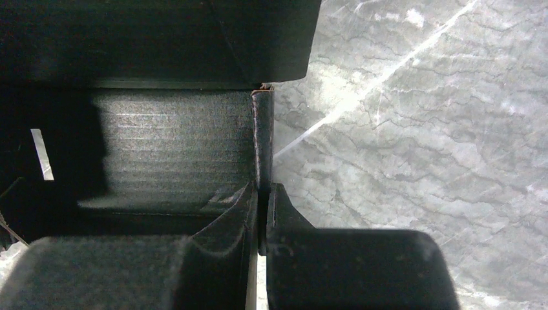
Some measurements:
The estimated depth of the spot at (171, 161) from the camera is 153 millimetres.
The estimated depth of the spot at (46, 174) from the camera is 156 millimetres.
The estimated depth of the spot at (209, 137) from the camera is 147 millimetres.
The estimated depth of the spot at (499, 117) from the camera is 128 millimetres.
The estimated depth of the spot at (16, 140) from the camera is 142 millimetres.
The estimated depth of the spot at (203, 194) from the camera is 159 millimetres.
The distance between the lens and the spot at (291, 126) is 145 millimetres.
